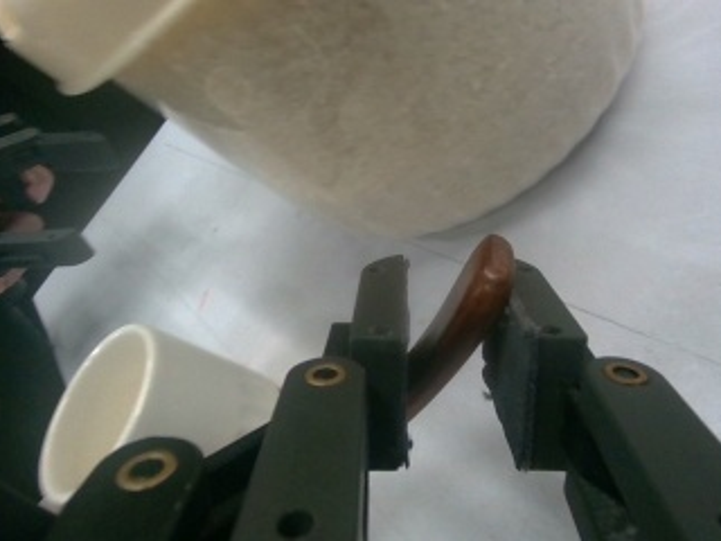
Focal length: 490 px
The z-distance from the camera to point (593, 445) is 65 mm.
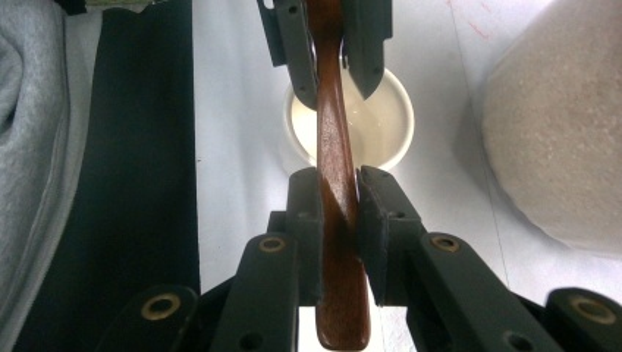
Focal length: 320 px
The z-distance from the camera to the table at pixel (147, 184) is 201 mm.
